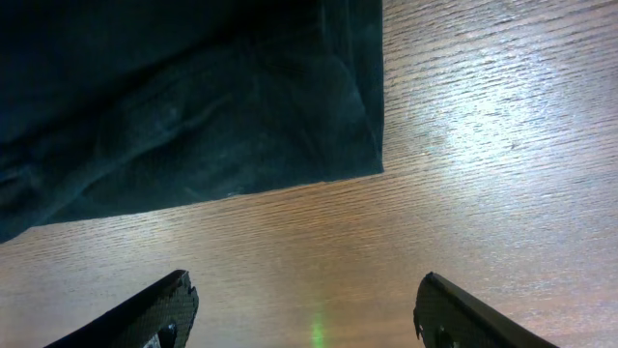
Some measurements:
[request] Could you work out how far sideways the hand must move to line up with the dark fabric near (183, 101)? [cm] A rough figure will do. Answer in JSON. Count left as positive.
[reply] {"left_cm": 4}
[request] Tell me whether the dark fabric is above or below the gripper axis in the wrist view, and how far. [cm] A rough figure will do. Answer in JSON. Count up as positive.
[reply] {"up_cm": 5}
[request] gripper pushed 2cm where it points... still short of the dark fabric? Answer in JSON.
[reply] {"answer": true}
